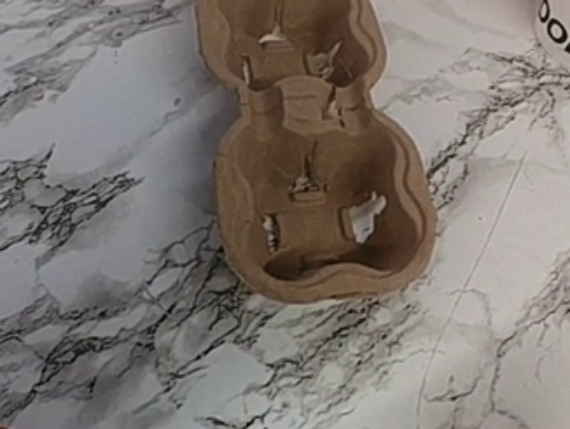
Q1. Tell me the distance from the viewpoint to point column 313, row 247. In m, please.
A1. ~0.312 m.

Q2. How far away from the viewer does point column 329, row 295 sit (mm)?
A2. ~257 mm.

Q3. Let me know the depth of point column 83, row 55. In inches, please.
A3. ~13.8 in.

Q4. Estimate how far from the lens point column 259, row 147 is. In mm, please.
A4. ~304 mm.

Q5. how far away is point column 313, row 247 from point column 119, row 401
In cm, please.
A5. ~12.7 cm.

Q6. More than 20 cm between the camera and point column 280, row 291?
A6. Yep.

